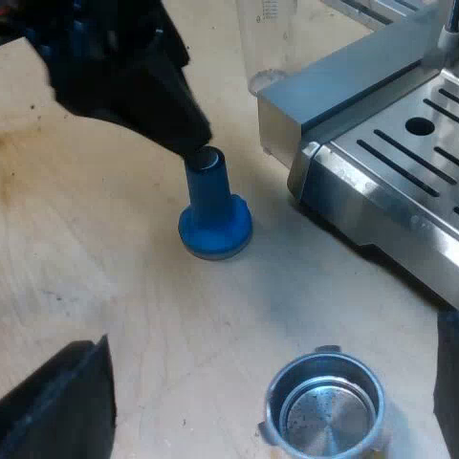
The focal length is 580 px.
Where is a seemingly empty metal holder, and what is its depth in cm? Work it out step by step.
Location: (325, 411)
Edge pixels: (266, 402), (384, 402)
Span in pixels = 384 - 266 = 118 px
Real span: about 5.7 cm
Distance from the camera = focal length * real span / span in pixels = 580 * 5.7 / 118 = 28.0 cm
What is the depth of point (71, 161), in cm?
46.7
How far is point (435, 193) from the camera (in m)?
0.351
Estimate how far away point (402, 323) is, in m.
0.357
